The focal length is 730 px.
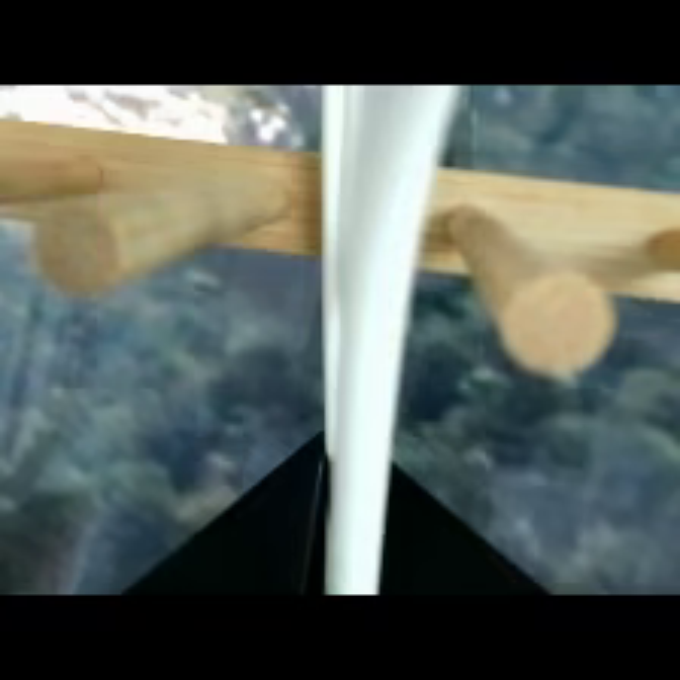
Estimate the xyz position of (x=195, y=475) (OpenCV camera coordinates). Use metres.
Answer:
(-0.038, 0.038, 0.227)

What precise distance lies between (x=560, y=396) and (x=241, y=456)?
9.8cm

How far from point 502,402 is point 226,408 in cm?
8.3

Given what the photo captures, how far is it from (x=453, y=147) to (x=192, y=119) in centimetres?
7.8

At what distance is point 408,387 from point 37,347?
11.4 cm

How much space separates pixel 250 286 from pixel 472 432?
8.0cm

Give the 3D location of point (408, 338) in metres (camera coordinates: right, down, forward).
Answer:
(0.027, -0.004, 0.220)

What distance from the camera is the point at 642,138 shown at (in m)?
0.208

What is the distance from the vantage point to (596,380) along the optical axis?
0.709ft

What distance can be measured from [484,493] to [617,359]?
56 millimetres

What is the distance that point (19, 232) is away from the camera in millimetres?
215

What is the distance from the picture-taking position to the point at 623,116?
208 millimetres

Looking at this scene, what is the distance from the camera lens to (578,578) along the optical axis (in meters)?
0.226

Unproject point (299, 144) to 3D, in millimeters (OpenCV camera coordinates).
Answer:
(-5, -61, 214)

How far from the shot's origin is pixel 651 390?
21.5cm

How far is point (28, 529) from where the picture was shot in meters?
0.237

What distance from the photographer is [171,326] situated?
21.9 centimetres

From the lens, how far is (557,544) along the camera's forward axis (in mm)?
225
